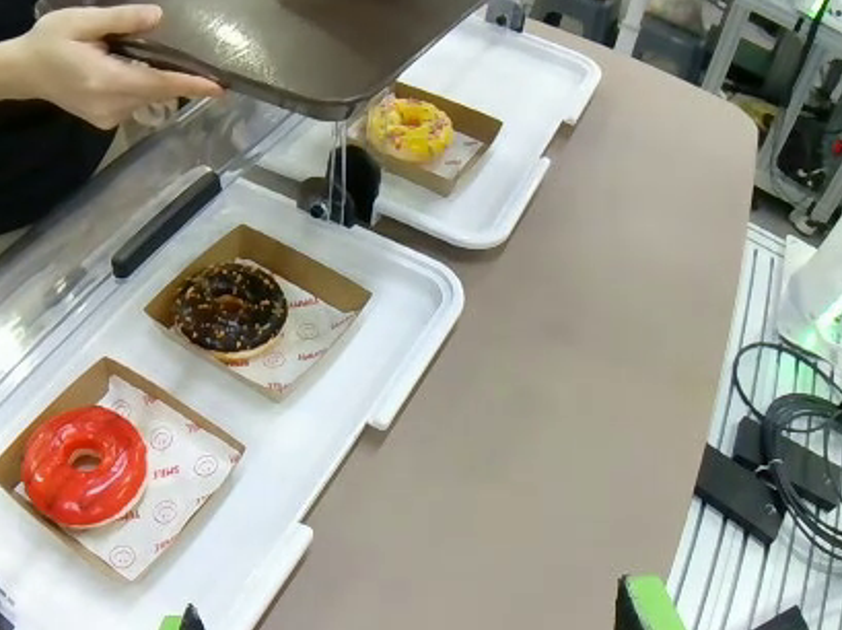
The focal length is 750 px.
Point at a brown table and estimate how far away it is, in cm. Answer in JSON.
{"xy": [511, 505], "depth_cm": 55.1}
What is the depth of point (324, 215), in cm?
65.2
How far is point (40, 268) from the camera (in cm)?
39.6
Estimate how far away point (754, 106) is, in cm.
230.1
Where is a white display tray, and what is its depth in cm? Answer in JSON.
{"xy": [369, 371], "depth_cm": 59.9}
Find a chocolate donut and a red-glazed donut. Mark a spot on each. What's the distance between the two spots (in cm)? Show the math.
Chocolate donut: pixel (229, 309), depth ≈ 59.7 cm
Red-glazed donut: pixel (83, 464), depth ≈ 50.8 cm
Difference across the image ≈ 15.0 cm
Depth difference = 59.7 - 50.8 = 8.9 cm
Total distance = √(difference across the image² + depth difference²) = √(15.0² + 8.9²) = 17.4 cm
